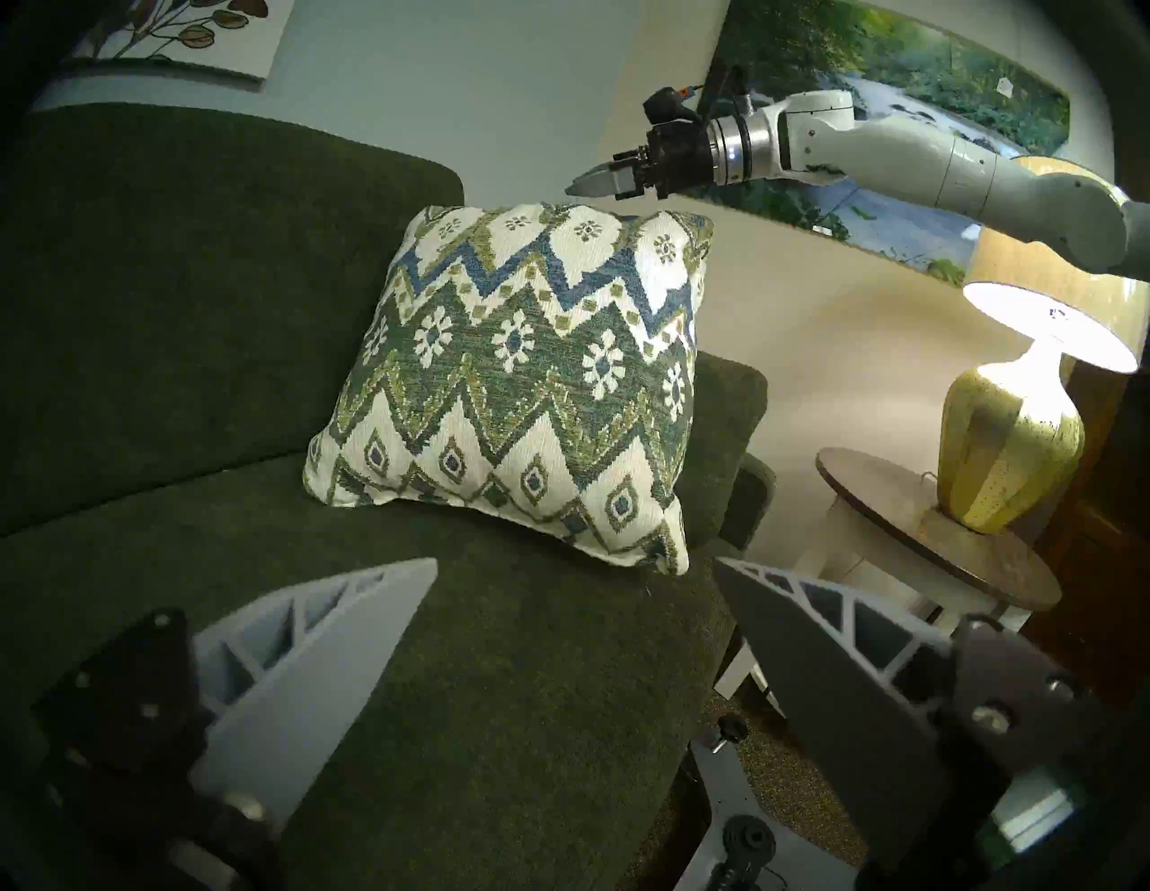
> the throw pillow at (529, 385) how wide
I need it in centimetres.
36.3 centimeters.
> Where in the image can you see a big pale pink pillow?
I can't tell, because I don't see any big pale pink pillow.
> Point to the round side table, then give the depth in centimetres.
(903, 498), 85.2 centimeters
